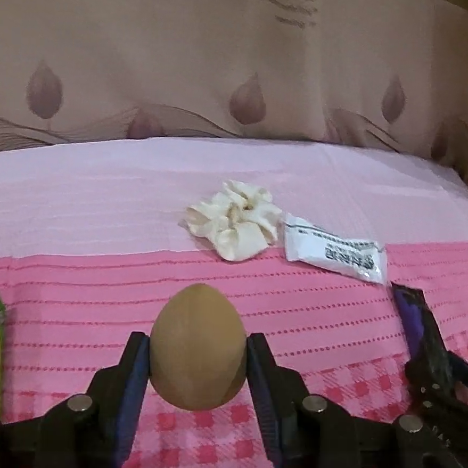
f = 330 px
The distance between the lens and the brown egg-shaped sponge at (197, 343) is 10.5 centimetres.
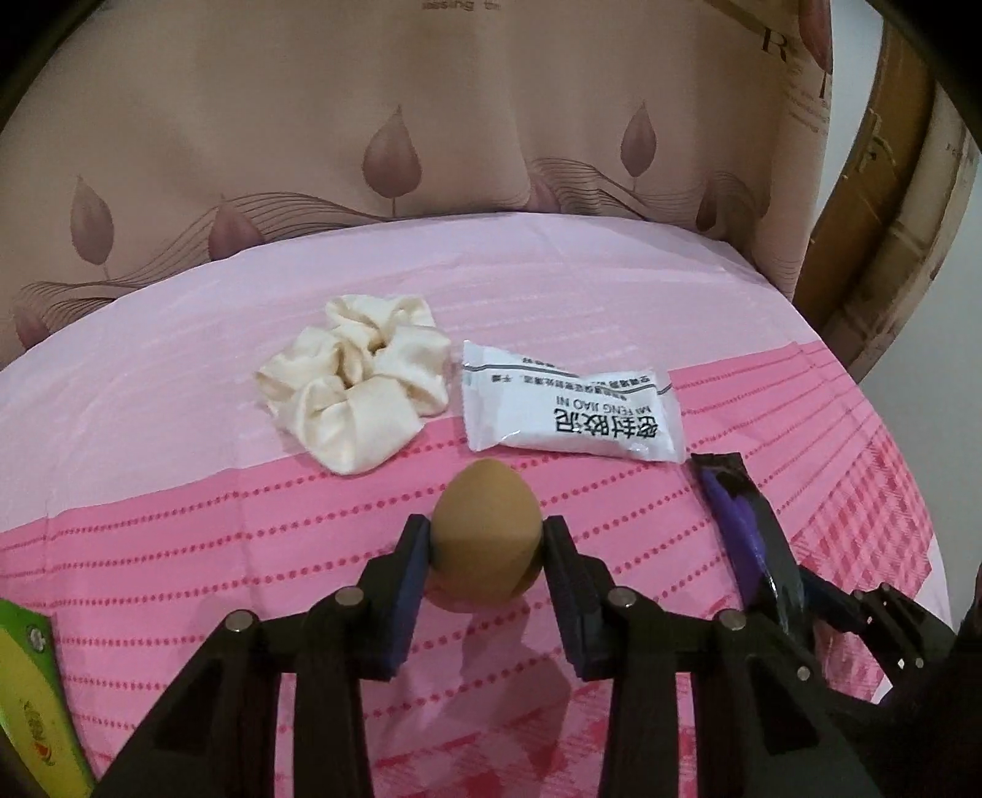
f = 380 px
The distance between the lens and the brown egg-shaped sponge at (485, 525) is 10.6 centimetres.
